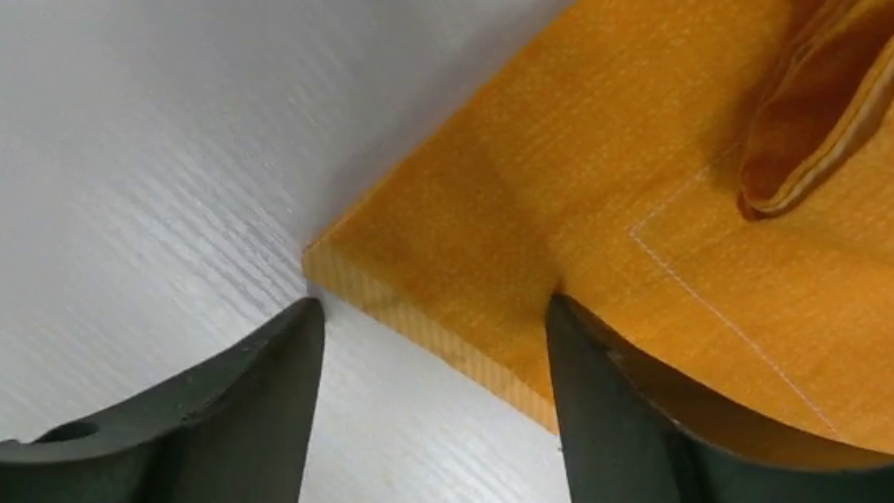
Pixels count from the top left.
[request] For the next grasp on the orange cloth near (x=768, y=52), shift left or shift right?
[reply] Right.
[request] How much farther forward along the tool axis is the orange cloth near (x=768, y=52) than the fingertips, in mm?
[reply] ~21 millimeters.
